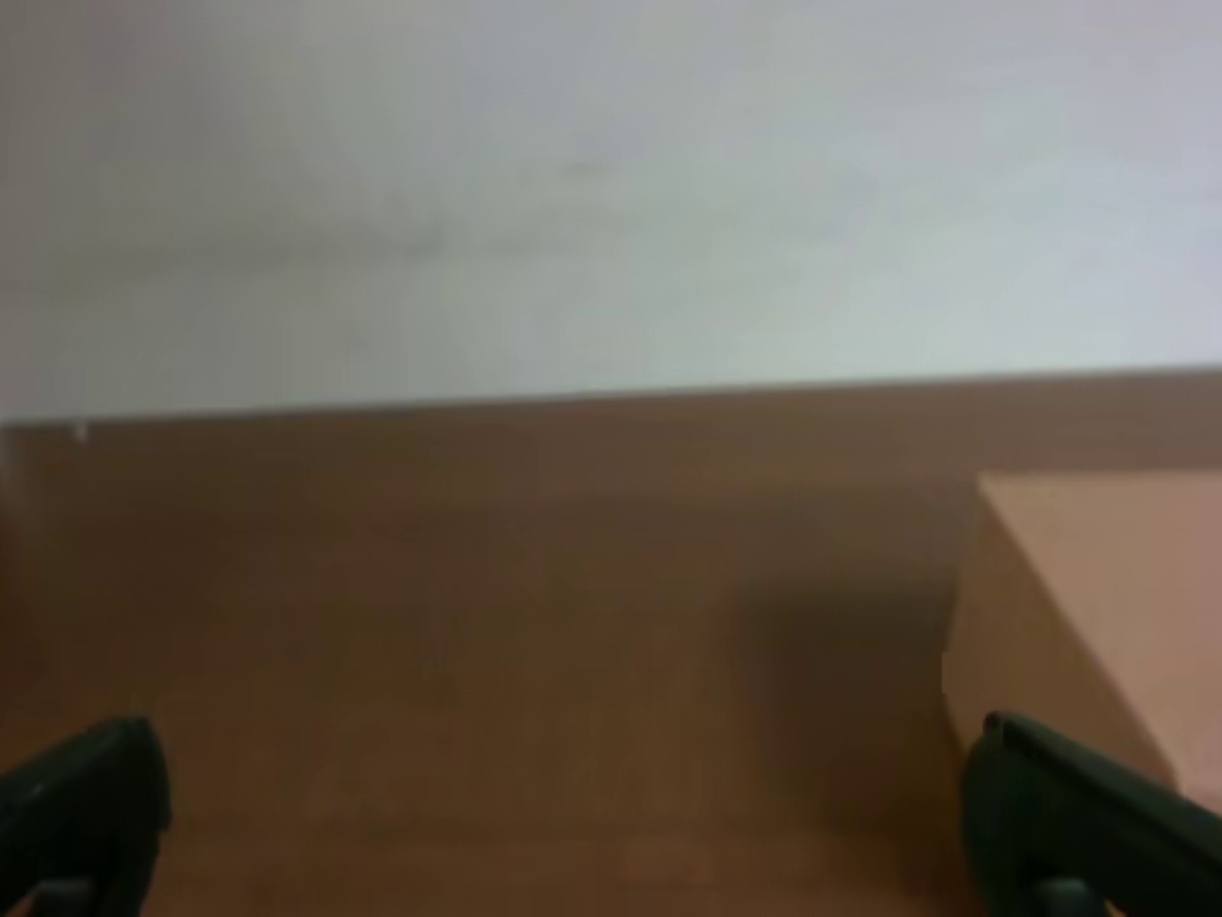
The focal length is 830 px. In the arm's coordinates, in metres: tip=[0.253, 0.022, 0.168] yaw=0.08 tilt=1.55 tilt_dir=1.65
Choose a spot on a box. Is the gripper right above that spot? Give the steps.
Box: at (1213, 640)
Where the gripper would land: below the image
Offset right in the image ≈ 0.161 m
Offset up in the image ≈ 0.099 m
Image right, in the arm's axes = (cos(yaw), sin(yaw)) = (cos(0.08), sin(0.08)) = (0.997, 0.080)
Image up, in the arm's axes = (-sin(yaw), cos(yaw)) = (-0.080, 0.997)
Move = offset right × image right + offset up × image up = 0.161 × (0.997, 0.080) + 0.099 × (-0.080, 0.997) = (0.153, 0.112) m
New position = tip + move = (0.253, 0.022) + (0.153, 0.112) = (0.406, 0.134) m
Distance to move = √(0.153² + 0.112²) = 0.190 m
Lined up (within 0.02 m)? 0.190 ≥ 0.02, so no
